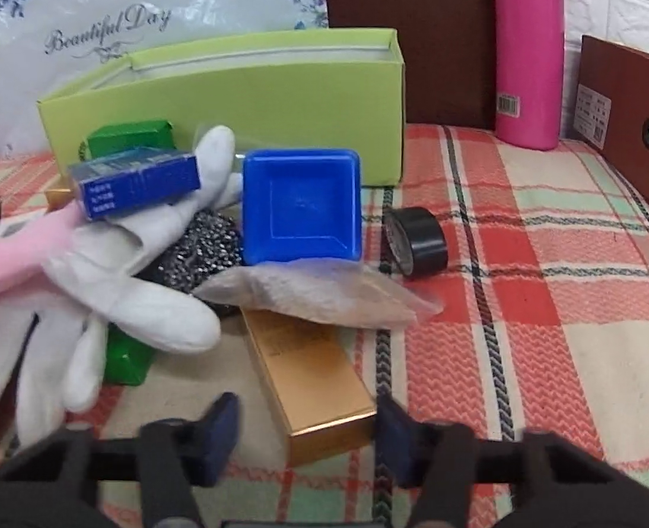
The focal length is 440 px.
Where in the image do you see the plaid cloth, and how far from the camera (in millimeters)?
(570,326), 194 millimeters

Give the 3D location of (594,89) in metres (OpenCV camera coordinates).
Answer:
(0.262, -0.173, 0.346)

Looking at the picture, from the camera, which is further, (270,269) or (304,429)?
(270,269)

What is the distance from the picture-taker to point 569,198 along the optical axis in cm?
28.4

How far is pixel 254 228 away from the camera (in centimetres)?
19.6

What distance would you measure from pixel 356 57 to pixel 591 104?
23.5 cm

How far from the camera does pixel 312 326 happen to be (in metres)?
0.174

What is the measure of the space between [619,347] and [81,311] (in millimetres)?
245

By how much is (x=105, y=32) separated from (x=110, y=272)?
382 mm

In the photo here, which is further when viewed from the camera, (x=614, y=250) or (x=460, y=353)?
(x=614, y=250)

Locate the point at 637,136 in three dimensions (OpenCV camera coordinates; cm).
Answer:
(25.6, -10.8, 28.4)

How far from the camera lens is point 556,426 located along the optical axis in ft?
0.497

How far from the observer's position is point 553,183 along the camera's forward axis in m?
0.300

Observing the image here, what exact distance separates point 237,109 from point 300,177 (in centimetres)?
10.6

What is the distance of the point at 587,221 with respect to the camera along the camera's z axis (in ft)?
0.858

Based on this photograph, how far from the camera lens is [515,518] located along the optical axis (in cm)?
5.4

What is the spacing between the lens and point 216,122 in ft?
0.915

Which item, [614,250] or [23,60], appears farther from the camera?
[23,60]
